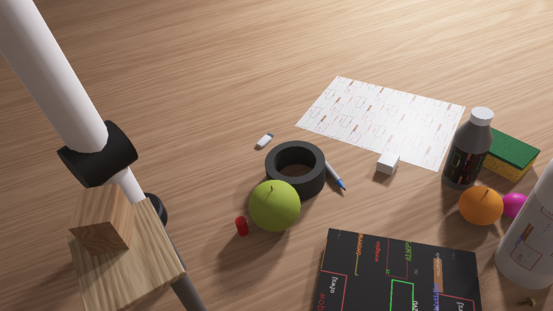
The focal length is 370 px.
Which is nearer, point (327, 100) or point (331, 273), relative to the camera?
point (331, 273)

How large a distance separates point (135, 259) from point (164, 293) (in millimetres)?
167

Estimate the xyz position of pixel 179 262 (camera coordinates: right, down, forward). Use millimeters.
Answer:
(-107, 117, 402)

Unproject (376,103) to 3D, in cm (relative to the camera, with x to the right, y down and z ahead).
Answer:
(22.3, -11.6, 82.1)

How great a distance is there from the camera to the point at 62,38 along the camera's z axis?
123.2 cm

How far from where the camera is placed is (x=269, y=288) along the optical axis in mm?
539

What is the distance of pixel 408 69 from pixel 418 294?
1.922ft

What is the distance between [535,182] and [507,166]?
5.6 centimetres

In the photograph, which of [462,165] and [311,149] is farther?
[311,149]

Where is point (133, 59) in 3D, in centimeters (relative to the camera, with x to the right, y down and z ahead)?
(-42.1, -28.3, 107.9)

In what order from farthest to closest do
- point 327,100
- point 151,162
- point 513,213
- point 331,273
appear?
point 327,100, point 151,162, point 513,213, point 331,273

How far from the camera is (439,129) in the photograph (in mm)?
742

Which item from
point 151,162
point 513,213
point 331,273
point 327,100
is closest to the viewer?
point 331,273

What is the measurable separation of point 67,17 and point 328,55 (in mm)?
1017

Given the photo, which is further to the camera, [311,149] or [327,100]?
[327,100]

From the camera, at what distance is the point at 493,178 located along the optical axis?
64.2 cm

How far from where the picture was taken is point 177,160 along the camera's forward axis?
75.4 centimetres

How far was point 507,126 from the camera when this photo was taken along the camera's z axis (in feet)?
2.397

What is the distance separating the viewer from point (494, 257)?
0.540 m

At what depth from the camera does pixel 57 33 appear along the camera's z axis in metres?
1.263

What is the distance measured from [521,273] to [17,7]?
67.6 cm

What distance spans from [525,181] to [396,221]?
0.240 m

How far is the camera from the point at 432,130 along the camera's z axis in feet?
2.432
